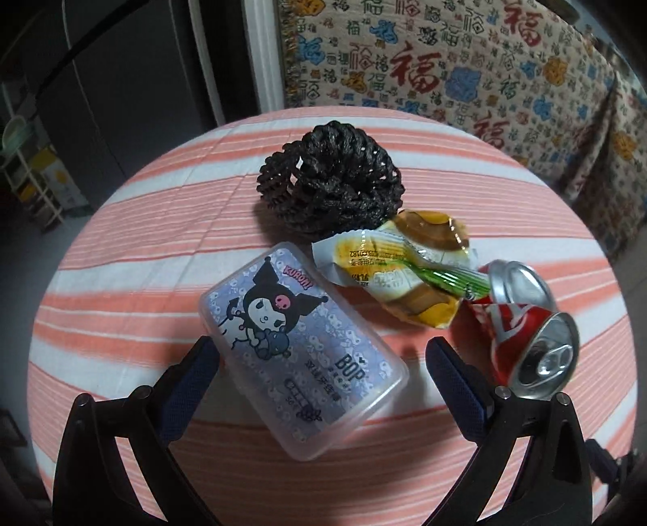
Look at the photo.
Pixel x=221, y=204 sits 6.9 in from the camera.
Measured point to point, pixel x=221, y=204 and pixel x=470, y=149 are 10.4 in apart.
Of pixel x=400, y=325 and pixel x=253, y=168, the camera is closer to pixel x=400, y=325.
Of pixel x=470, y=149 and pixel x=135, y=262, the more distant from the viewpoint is pixel x=470, y=149.
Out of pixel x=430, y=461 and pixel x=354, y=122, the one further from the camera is pixel x=354, y=122.
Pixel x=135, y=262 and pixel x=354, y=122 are 9.9 in apart.
